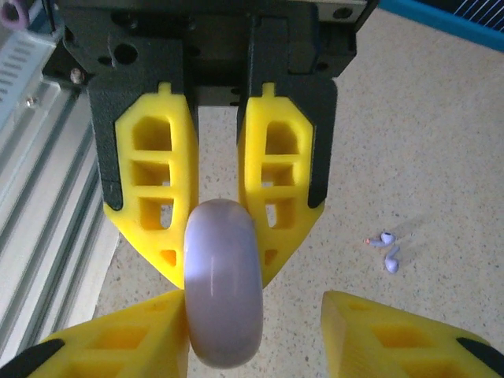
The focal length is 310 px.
In a list sorted by decreasing x-coordinate, would an object exactly at the image centre come after or before the earbuds at (391,266)?

After.

Suppose the planner mirrors the frame horizontally. Which side, left or right, holds the earbuds at (391,266)?

Left.

